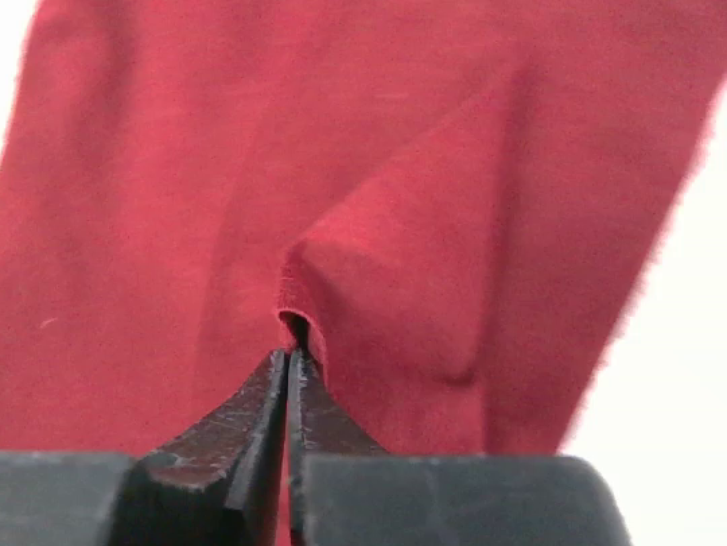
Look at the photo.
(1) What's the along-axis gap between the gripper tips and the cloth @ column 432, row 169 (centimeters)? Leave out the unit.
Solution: 7.0
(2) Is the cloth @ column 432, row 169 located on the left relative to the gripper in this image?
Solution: No
